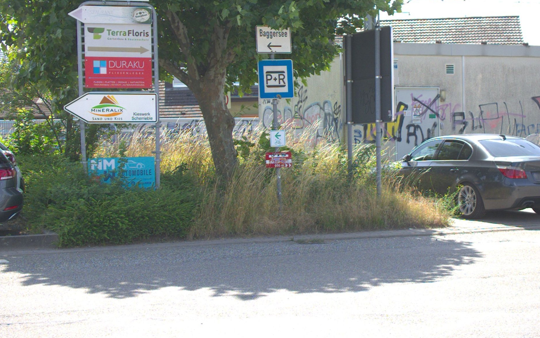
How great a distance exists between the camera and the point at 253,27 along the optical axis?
1596cm

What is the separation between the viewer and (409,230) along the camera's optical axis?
14950 millimetres

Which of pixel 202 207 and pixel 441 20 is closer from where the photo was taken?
pixel 202 207

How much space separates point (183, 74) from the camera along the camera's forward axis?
17.0 m

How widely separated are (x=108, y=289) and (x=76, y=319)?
151 cm

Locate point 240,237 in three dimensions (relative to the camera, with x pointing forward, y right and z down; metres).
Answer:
(14.10, -0.41, 0.97)

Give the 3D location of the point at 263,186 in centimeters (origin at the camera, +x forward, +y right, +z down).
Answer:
(1463, -9, 26)

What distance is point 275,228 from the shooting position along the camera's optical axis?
14.4 metres

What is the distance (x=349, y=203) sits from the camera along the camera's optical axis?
15308 millimetres

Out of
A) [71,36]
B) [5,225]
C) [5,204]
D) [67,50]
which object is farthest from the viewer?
[67,50]

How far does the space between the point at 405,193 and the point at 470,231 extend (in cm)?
120

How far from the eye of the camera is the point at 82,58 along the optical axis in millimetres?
16388

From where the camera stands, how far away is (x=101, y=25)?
47.4 feet

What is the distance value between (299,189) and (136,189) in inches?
127

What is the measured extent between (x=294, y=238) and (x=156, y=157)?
6401 millimetres

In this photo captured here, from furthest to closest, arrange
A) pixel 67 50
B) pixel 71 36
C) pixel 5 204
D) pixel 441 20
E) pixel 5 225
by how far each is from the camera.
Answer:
pixel 441 20 → pixel 67 50 → pixel 71 36 → pixel 5 225 → pixel 5 204

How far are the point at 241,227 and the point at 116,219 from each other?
193 cm

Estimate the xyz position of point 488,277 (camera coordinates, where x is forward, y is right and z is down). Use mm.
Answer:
(10859, 2391, 1175)

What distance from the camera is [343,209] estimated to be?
15.0m

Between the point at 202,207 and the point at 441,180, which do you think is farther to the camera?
the point at 441,180

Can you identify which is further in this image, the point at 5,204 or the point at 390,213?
the point at 390,213

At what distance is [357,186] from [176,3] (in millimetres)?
4008

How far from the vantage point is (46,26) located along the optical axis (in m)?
16.0
